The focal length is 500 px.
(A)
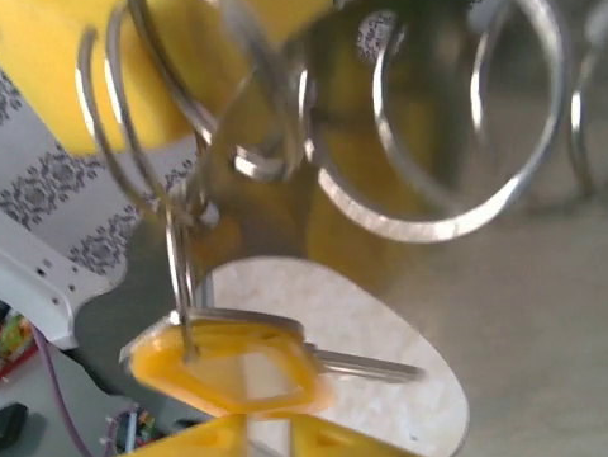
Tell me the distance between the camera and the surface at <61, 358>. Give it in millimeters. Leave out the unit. 763
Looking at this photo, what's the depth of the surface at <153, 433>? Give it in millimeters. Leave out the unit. 520
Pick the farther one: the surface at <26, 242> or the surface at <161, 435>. surface at <161, 435>
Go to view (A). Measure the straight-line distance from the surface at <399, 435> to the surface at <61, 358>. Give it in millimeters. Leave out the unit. 611
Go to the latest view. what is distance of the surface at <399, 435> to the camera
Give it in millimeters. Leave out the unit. 363
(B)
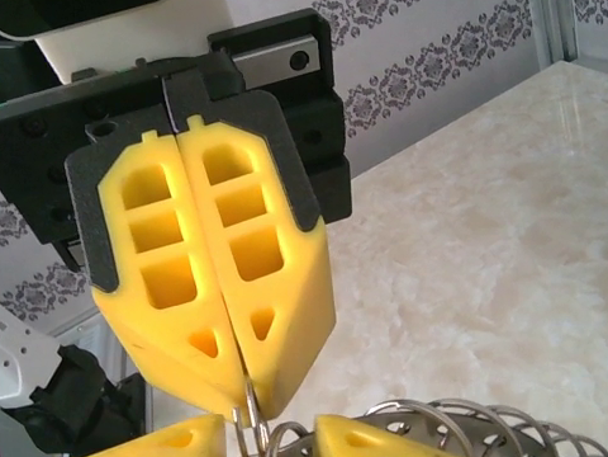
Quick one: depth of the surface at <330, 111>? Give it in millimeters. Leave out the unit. 156
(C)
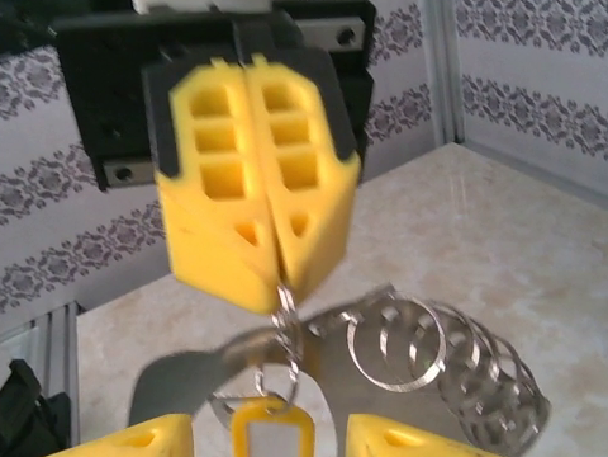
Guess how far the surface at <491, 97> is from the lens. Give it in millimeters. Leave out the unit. 833
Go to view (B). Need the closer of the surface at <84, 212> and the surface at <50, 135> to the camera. surface at <84, 212>
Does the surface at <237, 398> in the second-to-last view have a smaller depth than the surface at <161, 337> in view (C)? Yes.
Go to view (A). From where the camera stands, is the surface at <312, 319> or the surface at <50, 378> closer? surface at <312, 319>
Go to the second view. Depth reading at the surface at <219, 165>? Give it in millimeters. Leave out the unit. 118
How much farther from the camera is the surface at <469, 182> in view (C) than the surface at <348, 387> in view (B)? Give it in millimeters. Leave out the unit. 311
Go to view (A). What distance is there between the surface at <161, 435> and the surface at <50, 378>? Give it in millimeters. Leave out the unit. 320
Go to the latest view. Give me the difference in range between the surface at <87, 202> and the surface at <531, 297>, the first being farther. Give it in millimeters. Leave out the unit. 178
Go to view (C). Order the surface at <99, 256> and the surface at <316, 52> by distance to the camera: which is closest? surface at <316, 52>
